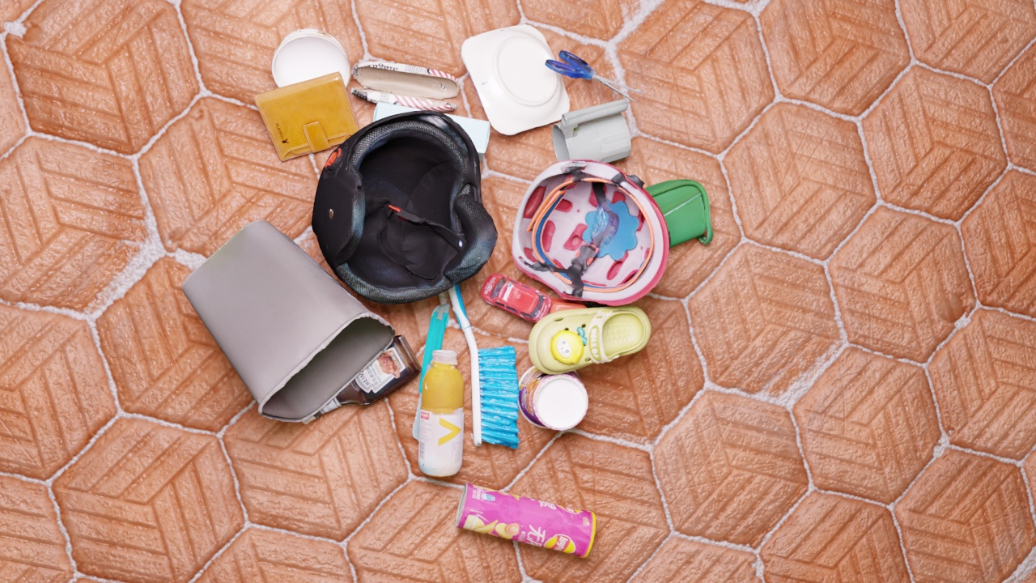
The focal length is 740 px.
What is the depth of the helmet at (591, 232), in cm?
111.9
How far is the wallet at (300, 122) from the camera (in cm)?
112.0
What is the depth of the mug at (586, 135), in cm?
114.7
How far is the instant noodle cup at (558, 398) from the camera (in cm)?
115.2
